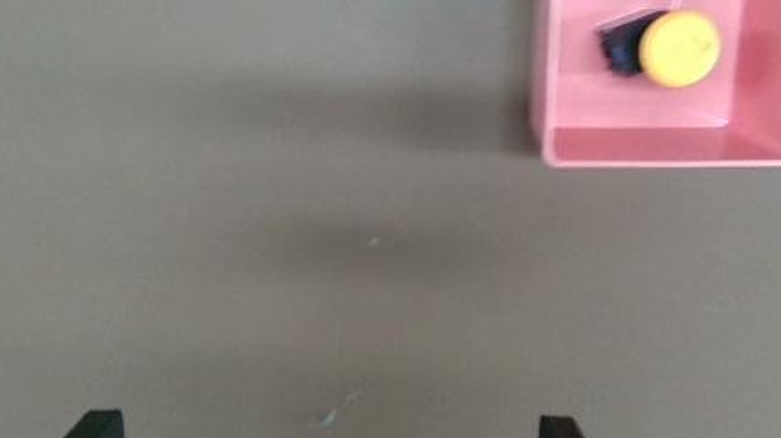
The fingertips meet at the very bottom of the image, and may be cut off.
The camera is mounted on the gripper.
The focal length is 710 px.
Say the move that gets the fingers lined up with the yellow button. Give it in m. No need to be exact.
0.16 to the right, 0.11 up
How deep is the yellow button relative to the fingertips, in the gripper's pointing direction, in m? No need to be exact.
0.21
